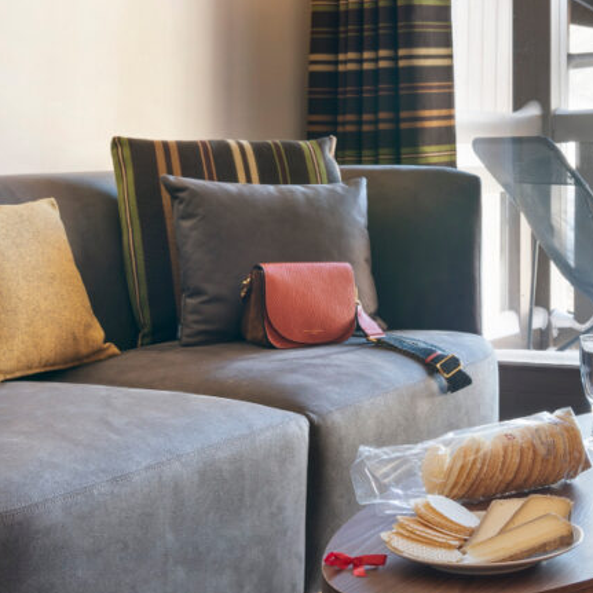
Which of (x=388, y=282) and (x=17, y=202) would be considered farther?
(x=388, y=282)

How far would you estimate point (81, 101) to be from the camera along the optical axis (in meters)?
3.61

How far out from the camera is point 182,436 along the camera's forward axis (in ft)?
7.19

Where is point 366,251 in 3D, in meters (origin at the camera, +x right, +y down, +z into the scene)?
(0.17, -0.11, 3.35)

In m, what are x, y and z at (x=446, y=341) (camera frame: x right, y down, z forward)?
(0.34, 0.10, 3.17)

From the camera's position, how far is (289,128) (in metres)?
4.61

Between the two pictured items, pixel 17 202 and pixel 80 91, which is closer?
pixel 17 202

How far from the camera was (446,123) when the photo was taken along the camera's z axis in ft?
14.4

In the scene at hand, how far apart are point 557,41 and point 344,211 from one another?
1.47m

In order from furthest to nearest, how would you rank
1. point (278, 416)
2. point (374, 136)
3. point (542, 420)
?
point (374, 136)
point (278, 416)
point (542, 420)

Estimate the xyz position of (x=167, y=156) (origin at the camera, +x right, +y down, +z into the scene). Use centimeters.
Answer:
(-30, -33, 322)

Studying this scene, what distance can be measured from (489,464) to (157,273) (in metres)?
1.44

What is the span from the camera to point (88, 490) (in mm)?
1932

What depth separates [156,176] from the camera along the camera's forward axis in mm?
3185

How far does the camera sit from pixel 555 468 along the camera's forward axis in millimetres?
1931

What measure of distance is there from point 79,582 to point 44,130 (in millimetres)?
1803

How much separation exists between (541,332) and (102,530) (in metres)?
2.78

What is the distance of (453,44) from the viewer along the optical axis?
443cm

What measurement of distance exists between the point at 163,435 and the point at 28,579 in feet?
1.33

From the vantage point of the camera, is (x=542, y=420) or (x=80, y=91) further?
(x=80, y=91)

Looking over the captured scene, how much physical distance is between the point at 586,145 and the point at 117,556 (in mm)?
2811

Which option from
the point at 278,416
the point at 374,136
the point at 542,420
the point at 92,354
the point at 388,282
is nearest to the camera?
the point at 542,420

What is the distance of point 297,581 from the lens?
248 cm
